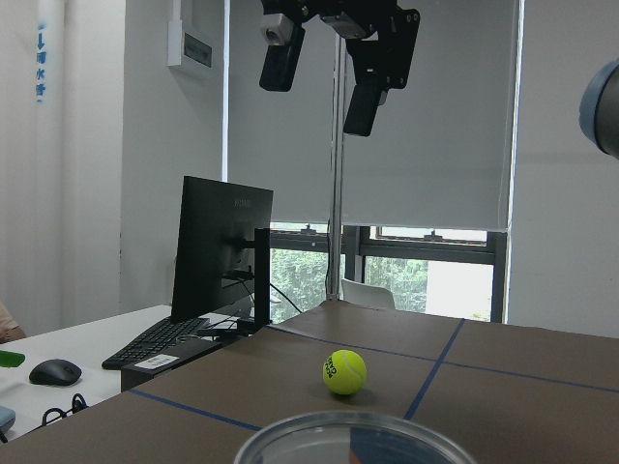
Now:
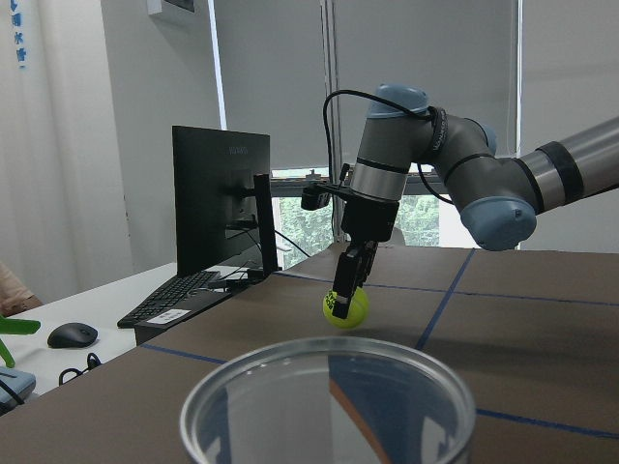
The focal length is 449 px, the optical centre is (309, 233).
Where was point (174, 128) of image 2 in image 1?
[186, 178]
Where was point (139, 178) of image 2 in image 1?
[138, 217]
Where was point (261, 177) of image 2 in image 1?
[262, 230]
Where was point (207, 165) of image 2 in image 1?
[212, 215]
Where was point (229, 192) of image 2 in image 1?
[229, 242]
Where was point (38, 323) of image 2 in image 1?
[22, 356]
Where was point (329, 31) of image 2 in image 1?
[339, 100]
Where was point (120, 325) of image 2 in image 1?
[105, 366]
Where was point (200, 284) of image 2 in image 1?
[189, 330]
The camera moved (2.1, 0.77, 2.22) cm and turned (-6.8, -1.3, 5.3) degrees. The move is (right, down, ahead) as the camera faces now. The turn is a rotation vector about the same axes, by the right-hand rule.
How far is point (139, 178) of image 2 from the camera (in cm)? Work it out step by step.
Match in image 1: (138, 217)
Lens distortion: small
Corrected for the turn = (138, 217) rotated by (6.8, 1.3, -5.3) degrees = (145, 179)
Shift in x = 145 - 139 = 6 px, too small to triangulate
Estimated depth: about 222.0 cm
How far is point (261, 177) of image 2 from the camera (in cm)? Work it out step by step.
Match in image 1: (262, 230)
Lens distortion: small
Corrected for the turn = (262, 230) rotated by (6.8, 1.3, -5.3) degrees = (269, 180)
Shift in x = 269 - 261 = 8 px, too small to triangulate
Estimated depth: about 111.8 cm
